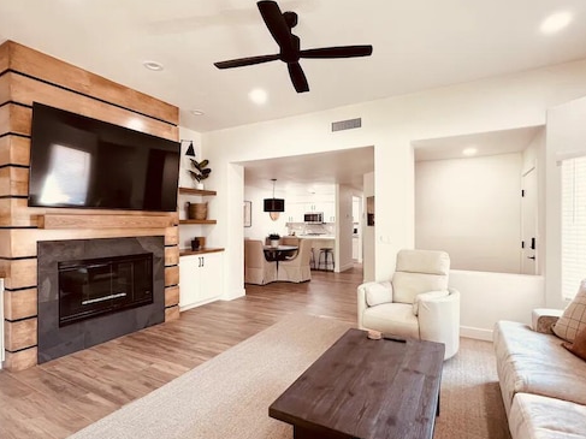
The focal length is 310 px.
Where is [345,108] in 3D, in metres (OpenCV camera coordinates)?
(0.75, -1.56, 4.38)

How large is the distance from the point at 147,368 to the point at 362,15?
360 centimetres

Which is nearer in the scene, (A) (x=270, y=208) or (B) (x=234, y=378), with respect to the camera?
(B) (x=234, y=378)

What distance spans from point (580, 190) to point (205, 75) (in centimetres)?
396

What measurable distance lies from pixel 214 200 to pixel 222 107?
5.65ft

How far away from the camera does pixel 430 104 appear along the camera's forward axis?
382 centimetres

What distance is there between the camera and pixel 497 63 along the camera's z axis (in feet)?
10.4

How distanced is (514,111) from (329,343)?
327 cm

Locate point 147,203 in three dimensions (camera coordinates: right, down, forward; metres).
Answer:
(-1.86, -0.19, 3.95)

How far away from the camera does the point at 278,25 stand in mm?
2141

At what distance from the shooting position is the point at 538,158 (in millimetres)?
3578

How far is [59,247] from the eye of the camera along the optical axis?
123 inches

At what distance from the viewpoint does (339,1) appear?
92.1 inches

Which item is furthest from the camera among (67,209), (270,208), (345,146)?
(270,208)

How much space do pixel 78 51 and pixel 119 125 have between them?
32.8 inches

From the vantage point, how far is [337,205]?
8202 millimetres

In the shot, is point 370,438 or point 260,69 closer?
point 370,438

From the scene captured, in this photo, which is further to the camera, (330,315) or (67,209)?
(330,315)

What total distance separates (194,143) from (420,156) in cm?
389

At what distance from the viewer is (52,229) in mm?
3027

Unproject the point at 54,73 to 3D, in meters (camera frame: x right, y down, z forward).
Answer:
(-2.39, -1.46, 3.14)

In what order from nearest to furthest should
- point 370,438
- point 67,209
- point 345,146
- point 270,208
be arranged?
point 370,438, point 67,209, point 345,146, point 270,208

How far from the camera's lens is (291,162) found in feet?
18.0
